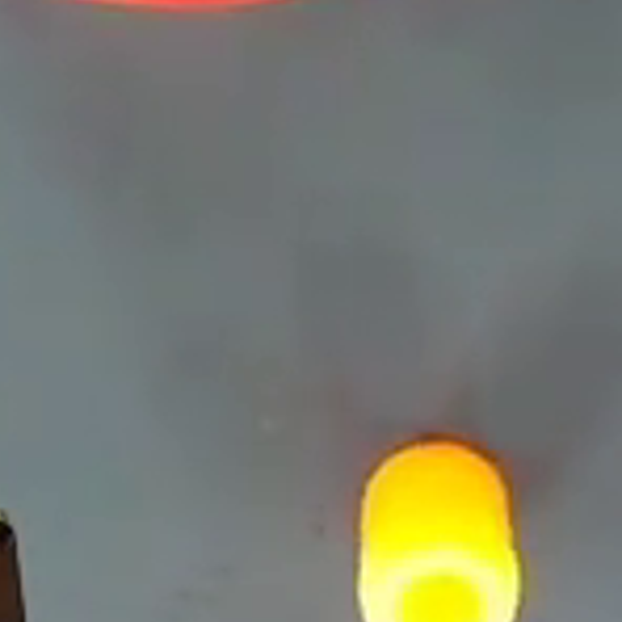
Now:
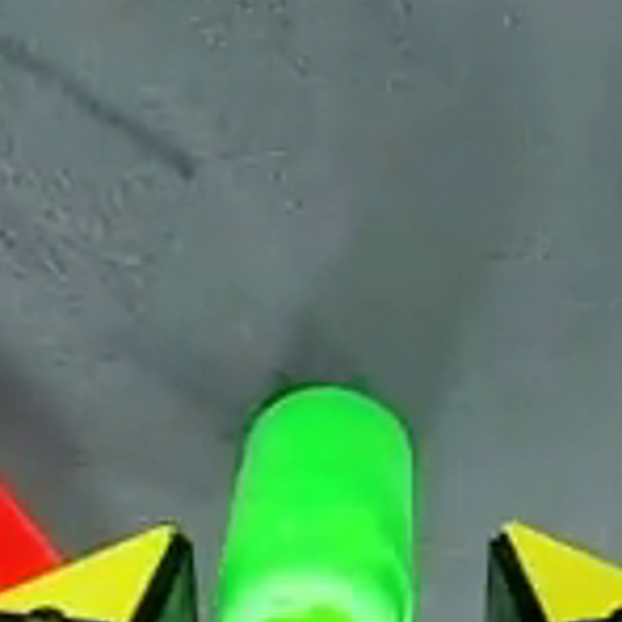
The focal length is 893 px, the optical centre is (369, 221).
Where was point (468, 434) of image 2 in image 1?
out of view
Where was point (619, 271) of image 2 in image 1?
out of view
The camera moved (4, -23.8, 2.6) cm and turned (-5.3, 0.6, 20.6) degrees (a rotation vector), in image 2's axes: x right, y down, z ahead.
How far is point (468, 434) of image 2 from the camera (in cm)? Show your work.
In image 1: out of view, so can't triangulate
Depth ≈ 14.3 cm
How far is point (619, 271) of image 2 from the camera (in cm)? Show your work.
In image 1: out of view, so can't triangulate
Depth ≈ 13.9 cm
